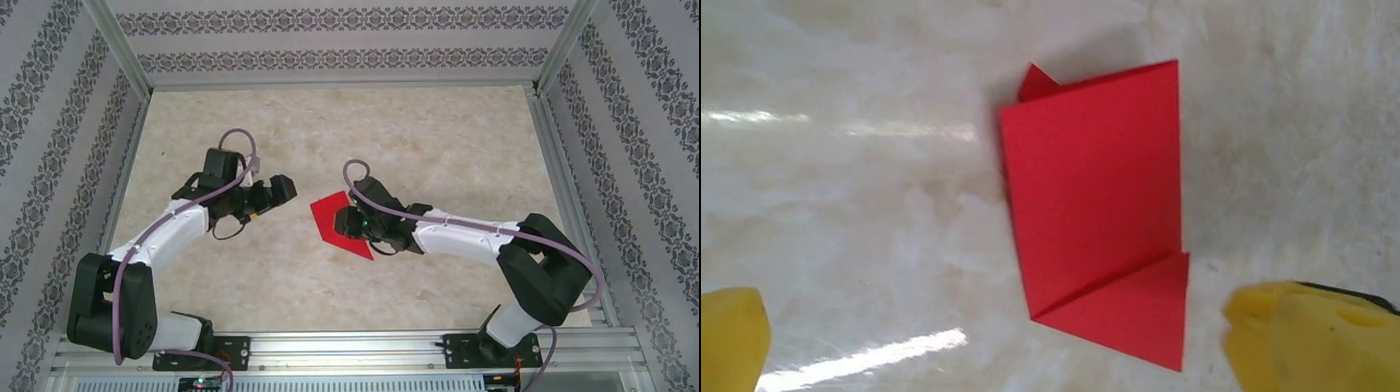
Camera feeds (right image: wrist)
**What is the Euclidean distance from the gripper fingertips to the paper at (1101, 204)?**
~146 mm

